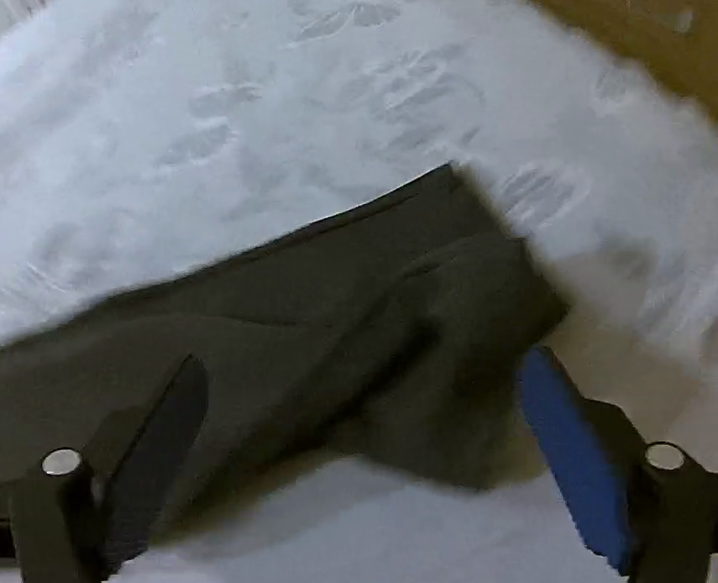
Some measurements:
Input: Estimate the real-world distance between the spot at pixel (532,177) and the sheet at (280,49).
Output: 27 centimetres
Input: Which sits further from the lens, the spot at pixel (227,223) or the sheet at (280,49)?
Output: the sheet at (280,49)
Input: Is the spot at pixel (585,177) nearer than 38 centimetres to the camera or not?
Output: yes
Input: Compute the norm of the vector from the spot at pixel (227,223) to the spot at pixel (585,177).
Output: 20 centimetres
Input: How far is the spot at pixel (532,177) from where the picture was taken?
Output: 25 centimetres
